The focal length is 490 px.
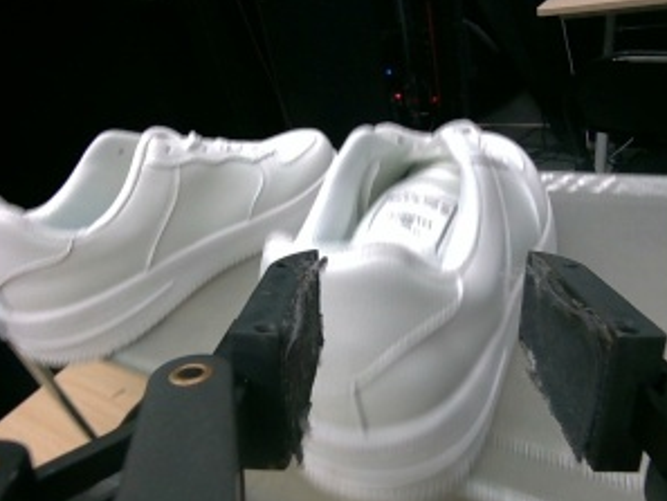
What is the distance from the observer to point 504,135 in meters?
2.296

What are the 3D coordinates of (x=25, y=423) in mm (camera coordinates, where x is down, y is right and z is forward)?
(188, -331, 557)

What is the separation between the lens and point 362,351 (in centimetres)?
19.5

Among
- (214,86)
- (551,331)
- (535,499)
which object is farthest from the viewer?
(214,86)

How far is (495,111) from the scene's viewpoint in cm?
228.3

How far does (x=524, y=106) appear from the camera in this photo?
2.188 metres

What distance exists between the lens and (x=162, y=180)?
304mm

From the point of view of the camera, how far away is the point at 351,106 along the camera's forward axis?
5.980ft

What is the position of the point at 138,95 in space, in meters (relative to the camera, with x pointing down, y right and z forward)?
(-0.395, -0.494, 1.296)

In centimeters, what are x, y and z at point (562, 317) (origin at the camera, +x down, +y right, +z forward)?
(1.2, 4.0, 8.1)

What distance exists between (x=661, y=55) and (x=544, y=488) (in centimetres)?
75.1

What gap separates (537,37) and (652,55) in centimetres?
124.7

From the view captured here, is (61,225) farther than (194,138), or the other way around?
(194,138)

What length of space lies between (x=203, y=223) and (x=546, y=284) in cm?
27.6

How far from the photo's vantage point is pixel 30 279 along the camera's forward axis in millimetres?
275

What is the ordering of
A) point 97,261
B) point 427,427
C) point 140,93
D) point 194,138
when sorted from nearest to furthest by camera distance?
point 427,427, point 97,261, point 194,138, point 140,93

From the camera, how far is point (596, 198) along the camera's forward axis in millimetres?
321

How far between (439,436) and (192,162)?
0.225 meters

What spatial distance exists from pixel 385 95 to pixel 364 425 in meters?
1.858

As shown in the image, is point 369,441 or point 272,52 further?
point 272,52

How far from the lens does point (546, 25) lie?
5.695 feet

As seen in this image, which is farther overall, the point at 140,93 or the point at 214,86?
the point at 214,86

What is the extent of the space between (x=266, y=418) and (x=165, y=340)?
0.252 m
